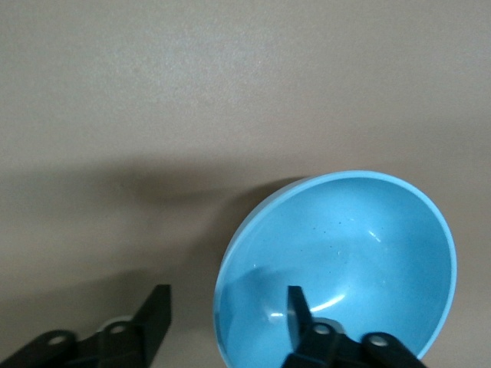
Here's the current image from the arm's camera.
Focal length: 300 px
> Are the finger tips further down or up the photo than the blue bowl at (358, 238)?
down
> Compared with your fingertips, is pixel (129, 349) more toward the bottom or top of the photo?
bottom
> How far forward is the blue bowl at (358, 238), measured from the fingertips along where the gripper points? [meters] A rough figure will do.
0.03 m
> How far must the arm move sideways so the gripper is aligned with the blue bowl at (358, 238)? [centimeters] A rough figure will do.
right: 8 cm
